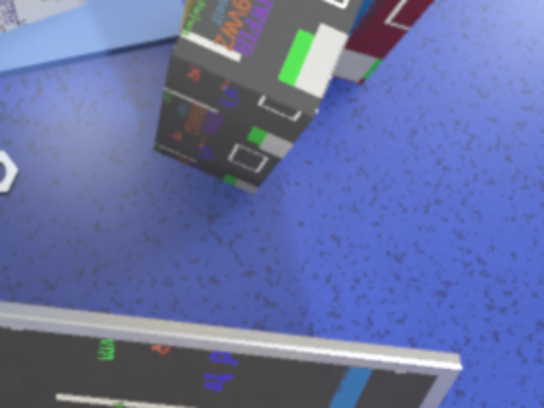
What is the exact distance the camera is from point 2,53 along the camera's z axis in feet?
2.042

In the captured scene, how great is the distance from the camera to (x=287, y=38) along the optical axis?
456mm

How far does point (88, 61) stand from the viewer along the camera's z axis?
0.647m

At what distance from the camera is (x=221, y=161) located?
0.598 m

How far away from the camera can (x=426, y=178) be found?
2.201 feet

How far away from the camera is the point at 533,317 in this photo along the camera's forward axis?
26.23 inches

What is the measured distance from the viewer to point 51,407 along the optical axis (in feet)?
1.630

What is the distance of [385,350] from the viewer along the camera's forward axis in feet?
1.521

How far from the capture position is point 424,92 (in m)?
0.681
